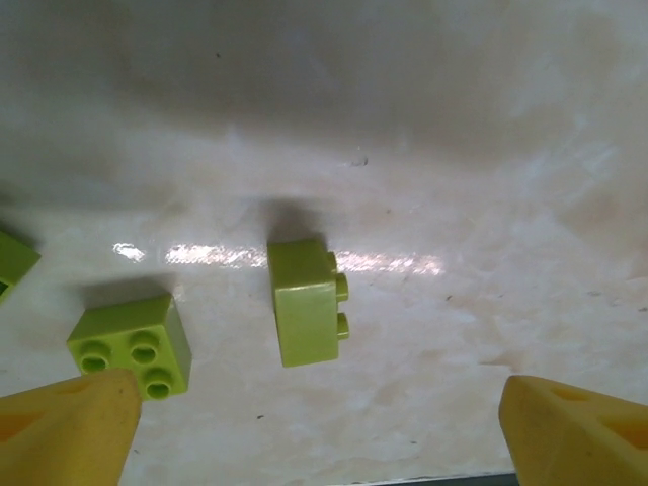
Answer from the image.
Prompt: Which side should I shove the small green lego at (138, 336) from, right or left, so it slides out of the frame across the closer side edge?
Response: right

Prompt: To guide a person at the camera from the small green lego at (138, 336) to the lime green brick at (18, 257), do I say go right or left?
Response: left

